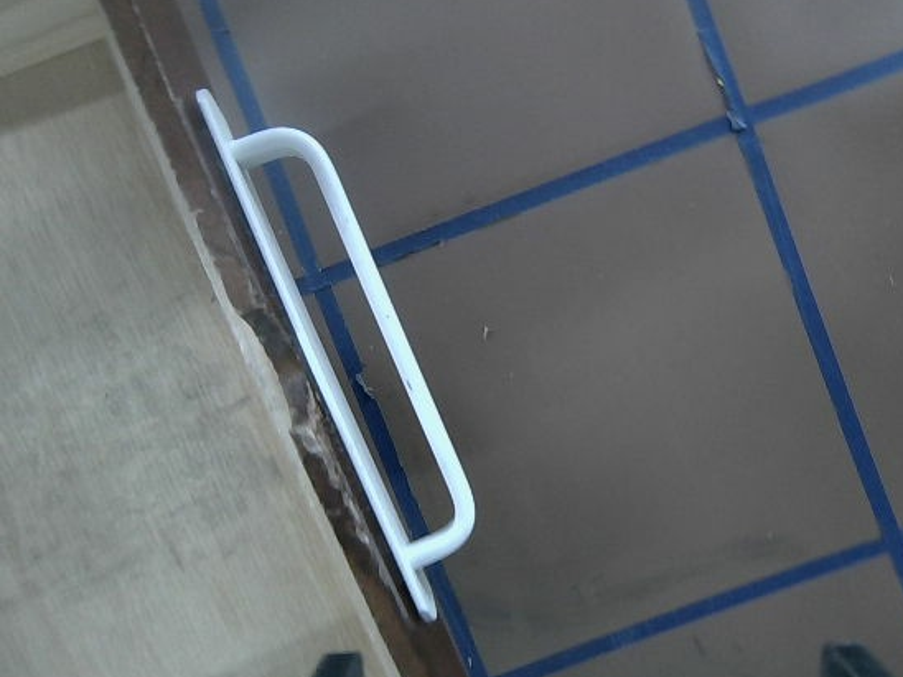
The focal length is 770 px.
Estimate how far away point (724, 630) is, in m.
0.413
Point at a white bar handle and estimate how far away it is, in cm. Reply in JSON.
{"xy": [261, 147], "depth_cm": 26.2}
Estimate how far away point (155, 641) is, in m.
0.301
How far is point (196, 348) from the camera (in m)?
0.299
